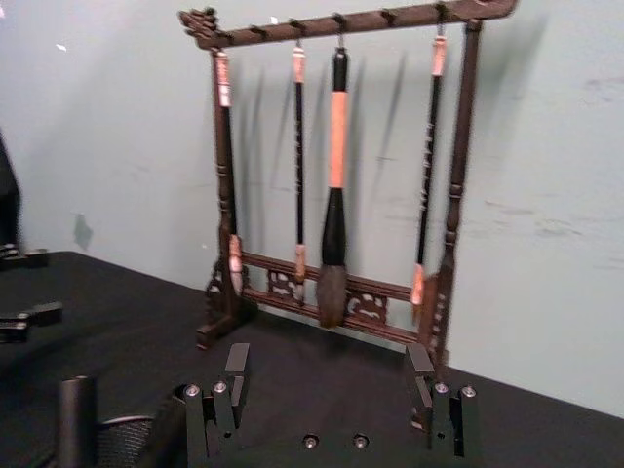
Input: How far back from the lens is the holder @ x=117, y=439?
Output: Approximately 21.8 cm
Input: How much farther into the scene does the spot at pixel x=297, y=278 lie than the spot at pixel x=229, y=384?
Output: Approximately 25.7 cm
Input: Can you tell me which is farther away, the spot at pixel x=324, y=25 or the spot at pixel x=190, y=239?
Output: The spot at pixel x=190, y=239
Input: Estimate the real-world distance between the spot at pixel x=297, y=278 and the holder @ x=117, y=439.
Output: Approximately 21.8 cm
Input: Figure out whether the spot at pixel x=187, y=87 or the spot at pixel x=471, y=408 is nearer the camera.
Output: The spot at pixel x=471, y=408
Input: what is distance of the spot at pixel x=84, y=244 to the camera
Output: Approximately 75.8 cm
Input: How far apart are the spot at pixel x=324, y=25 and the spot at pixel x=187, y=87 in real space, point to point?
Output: Approximately 25.7 cm
